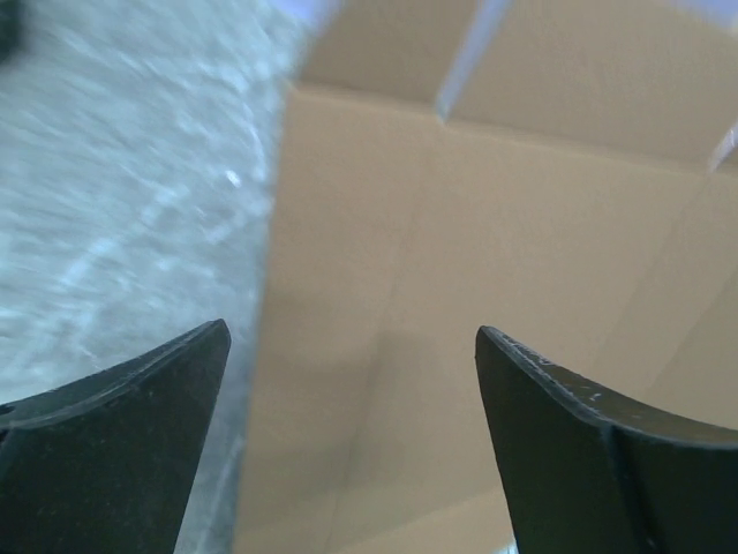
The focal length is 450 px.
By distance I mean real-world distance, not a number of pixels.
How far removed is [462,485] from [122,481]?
0.266 m

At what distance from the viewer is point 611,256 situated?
0.244 metres

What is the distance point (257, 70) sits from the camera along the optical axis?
1.495 feet

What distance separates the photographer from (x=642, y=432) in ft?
0.206

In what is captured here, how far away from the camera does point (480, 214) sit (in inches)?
7.49

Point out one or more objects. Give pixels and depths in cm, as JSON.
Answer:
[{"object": "cardboard", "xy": [519, 230], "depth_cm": 20.5}]

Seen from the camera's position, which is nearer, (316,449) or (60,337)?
(316,449)

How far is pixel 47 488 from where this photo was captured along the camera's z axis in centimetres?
6.8

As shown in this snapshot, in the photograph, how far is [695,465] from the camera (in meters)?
0.049

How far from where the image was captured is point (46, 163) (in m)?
0.296

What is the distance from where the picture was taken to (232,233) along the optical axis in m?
0.356

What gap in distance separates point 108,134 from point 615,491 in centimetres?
37.6

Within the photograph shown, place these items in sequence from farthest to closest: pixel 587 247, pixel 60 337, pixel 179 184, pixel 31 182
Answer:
pixel 179 184
pixel 31 182
pixel 60 337
pixel 587 247

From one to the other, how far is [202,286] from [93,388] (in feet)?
0.797

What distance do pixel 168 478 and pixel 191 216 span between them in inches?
10.50

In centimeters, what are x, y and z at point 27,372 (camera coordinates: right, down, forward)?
(-18.6, 5.0, 24.3)

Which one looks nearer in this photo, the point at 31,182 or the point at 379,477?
the point at 379,477

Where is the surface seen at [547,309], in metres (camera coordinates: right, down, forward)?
(0.097, 0.016, 0.243)
